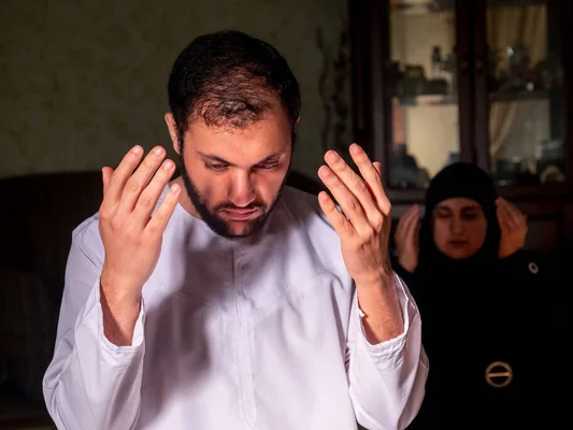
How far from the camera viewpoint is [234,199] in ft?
3.83

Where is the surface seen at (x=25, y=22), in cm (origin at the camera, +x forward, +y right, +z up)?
(326, -103, 76)

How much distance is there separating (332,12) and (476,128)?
80 cm

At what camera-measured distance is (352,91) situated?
327cm

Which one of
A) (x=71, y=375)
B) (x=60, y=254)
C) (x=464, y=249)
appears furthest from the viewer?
(x=60, y=254)

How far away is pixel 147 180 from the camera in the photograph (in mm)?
1017

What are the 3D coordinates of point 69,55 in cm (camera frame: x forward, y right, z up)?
(329, -87, 64)

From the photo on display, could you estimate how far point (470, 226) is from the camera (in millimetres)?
2272

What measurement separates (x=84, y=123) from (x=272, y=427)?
236cm

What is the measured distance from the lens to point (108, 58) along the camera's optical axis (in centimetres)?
332

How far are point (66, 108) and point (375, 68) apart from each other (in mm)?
1245

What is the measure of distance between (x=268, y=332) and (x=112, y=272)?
0.30 metres

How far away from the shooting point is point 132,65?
3.34m

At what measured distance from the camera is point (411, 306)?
1.19 metres

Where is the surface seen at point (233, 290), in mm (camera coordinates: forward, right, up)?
(1273, -82, -117)

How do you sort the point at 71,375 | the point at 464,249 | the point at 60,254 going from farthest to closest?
1. the point at 60,254
2. the point at 464,249
3. the point at 71,375

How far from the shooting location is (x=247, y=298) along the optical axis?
1269mm

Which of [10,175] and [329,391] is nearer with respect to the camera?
[329,391]

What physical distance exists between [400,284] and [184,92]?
0.42 meters

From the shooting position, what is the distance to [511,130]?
3182 mm

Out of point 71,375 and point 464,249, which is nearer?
point 71,375

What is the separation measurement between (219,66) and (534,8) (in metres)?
2.31
